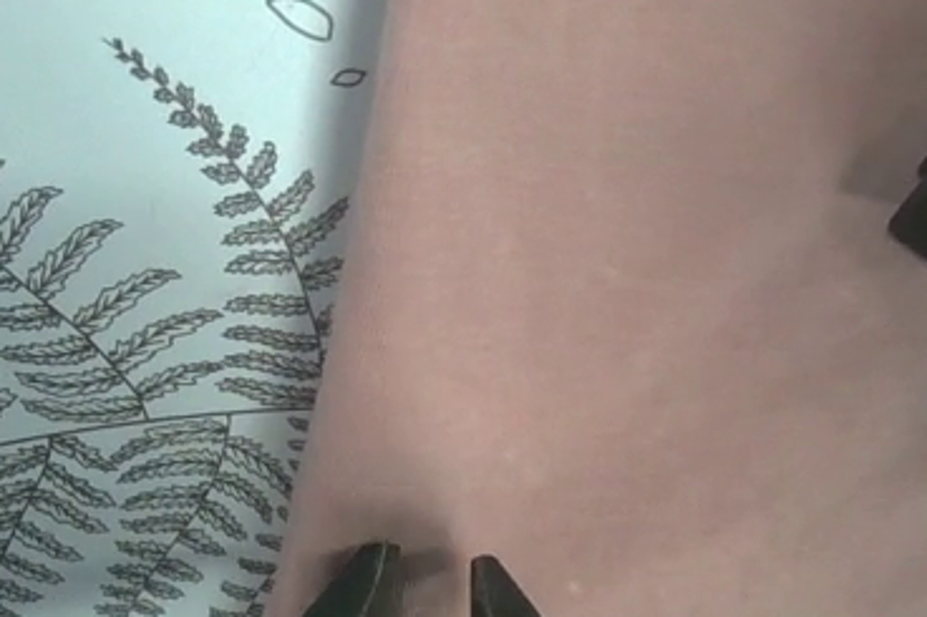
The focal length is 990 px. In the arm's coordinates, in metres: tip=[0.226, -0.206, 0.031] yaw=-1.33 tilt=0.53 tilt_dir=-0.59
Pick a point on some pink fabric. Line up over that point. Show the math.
Pink fabric: pixel (643, 363)
Where the gripper would land: (404, 542)
Offset right in the picture ≈ 0.041 m
Offset up in the picture ≈ 0.024 m
Picture right, in the arm's axes = (cos(yaw), sin(yaw)) = (cos(-1.33), sin(-1.33)) = (0.238, -0.971)
Picture up, in the arm's axes = (-sin(yaw), cos(yaw)) = (0.971, 0.238)
Move = offset right × picture right + offset up × picture up = 0.041 × (0.238, -0.971) + 0.024 × (0.971, 0.238) = (0.033, -0.034) m
Goal = tip + move = (0.226, -0.206) + (0.033, -0.034) = (0.259, -0.240) m
Length of the move = √(0.033² + (-0.034)²) = 0.047 m
Lined up to begin with (within 0.02 m)? 0.047 ≥ 0.02, so no
